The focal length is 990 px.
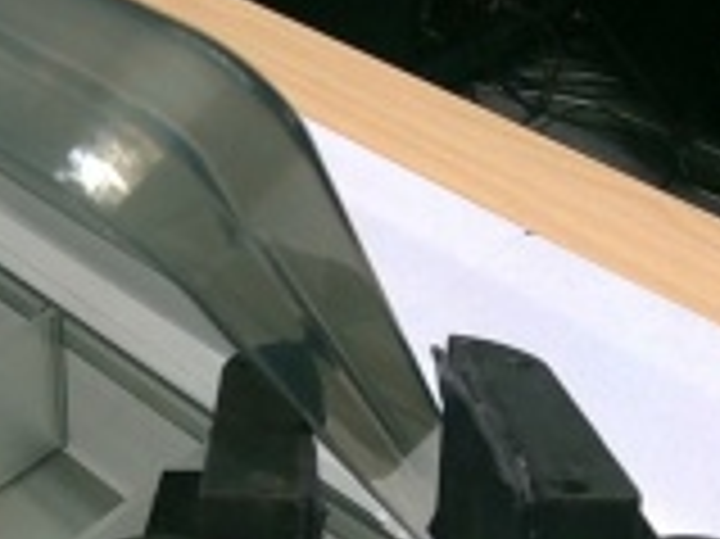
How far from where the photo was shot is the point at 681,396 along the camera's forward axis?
273mm

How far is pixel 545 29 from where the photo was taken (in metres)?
1.959

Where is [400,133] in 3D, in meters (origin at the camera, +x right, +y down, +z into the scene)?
(0.016, -0.055, 0.414)

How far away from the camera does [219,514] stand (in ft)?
0.234

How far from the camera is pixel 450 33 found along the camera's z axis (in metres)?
1.761

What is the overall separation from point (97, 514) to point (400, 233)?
0.472 feet

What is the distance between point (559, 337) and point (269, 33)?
0.816 feet

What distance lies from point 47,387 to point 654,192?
0.275 meters

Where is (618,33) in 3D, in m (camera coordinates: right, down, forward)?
(0.475, -0.433, 1.914)

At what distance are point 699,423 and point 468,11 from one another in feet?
5.297

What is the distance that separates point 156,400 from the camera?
0.635 feet

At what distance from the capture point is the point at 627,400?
0.269 metres

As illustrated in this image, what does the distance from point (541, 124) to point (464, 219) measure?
1474mm

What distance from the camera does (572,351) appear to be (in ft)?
0.926

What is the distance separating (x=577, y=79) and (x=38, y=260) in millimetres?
1818

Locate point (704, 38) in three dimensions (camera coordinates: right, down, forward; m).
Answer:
(0.594, -0.397, 1.797)

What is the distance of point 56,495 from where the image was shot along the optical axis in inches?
8.37

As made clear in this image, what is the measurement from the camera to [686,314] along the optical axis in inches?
11.94
